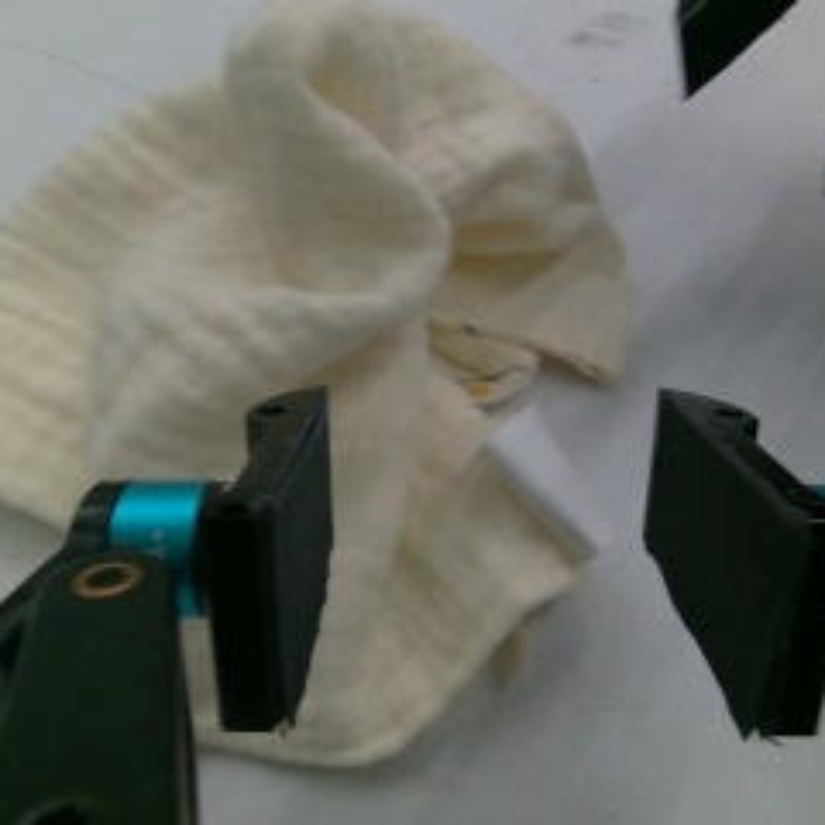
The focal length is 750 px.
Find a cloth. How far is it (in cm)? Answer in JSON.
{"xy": [324, 225], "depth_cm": 15.0}
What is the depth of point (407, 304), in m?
0.146
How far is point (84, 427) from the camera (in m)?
0.157
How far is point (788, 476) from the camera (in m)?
0.079
